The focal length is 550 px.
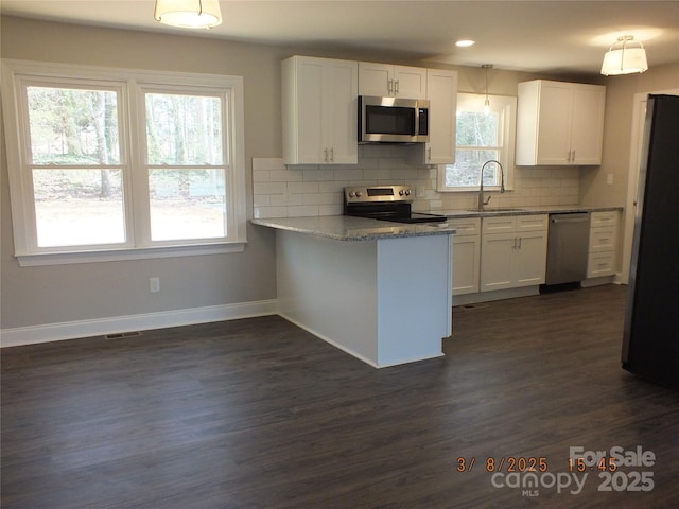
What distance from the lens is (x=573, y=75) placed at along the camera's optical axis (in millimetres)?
6324

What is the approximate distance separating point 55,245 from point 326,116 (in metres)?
2.36

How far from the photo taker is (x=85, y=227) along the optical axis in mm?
4254

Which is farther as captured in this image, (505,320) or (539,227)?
(539,227)

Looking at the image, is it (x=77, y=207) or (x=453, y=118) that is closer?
(x=77, y=207)

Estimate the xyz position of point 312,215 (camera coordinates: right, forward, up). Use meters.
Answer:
(-0.25, 5.02, 0.35)

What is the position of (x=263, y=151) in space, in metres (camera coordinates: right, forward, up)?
(-0.66, 4.80, 0.90)

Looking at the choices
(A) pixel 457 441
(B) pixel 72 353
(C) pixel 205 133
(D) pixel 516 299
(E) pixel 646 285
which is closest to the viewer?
(A) pixel 457 441

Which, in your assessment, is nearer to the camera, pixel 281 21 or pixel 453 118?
pixel 281 21

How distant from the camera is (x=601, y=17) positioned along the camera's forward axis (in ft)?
12.9

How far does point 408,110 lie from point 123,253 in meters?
2.72

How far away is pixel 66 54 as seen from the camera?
158 inches

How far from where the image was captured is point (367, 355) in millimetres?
3688

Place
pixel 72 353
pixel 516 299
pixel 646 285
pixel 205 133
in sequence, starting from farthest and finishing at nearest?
pixel 516 299, pixel 205 133, pixel 72 353, pixel 646 285

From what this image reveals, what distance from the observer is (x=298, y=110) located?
4.57 meters

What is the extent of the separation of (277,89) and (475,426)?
130 inches

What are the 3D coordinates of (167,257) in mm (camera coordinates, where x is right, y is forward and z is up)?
(-1421, 4562, -22)

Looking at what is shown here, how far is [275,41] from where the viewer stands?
181 inches

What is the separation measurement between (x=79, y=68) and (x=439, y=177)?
11.2 feet

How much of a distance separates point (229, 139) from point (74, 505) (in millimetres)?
3212

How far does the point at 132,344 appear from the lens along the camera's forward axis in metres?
4.12

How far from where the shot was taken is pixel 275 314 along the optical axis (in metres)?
5.04

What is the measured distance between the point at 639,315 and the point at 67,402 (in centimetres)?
331
